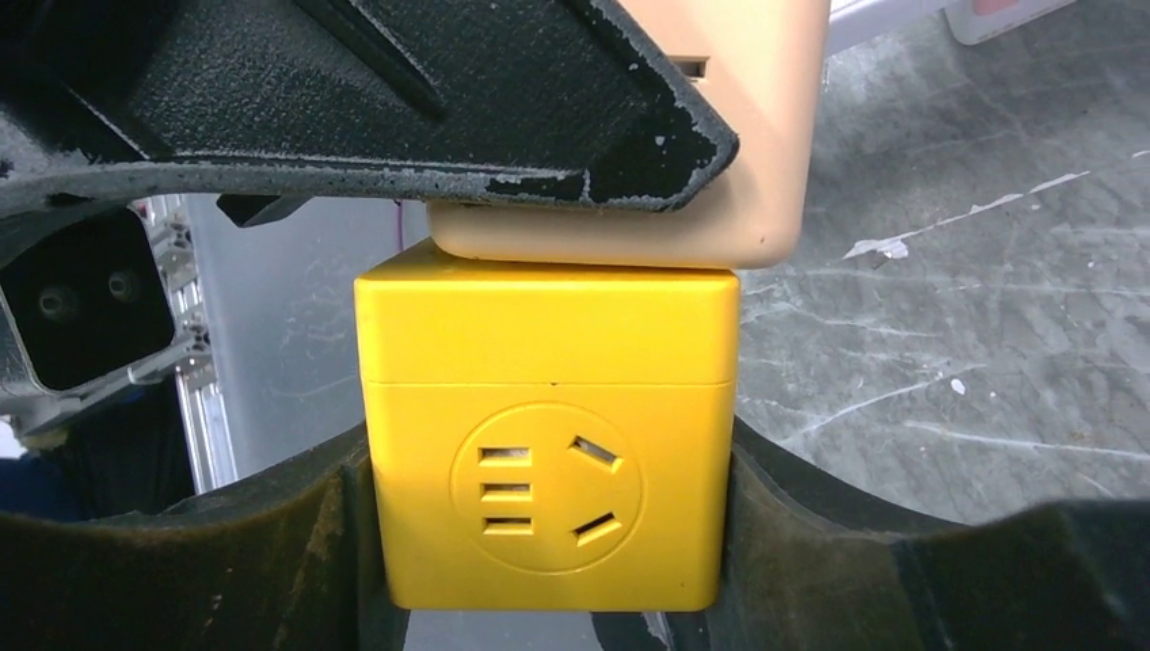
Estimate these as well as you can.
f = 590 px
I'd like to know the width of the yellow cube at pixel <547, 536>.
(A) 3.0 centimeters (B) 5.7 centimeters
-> (B) 5.7 centimeters
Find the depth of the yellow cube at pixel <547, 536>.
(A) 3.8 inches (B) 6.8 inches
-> (A) 3.8 inches
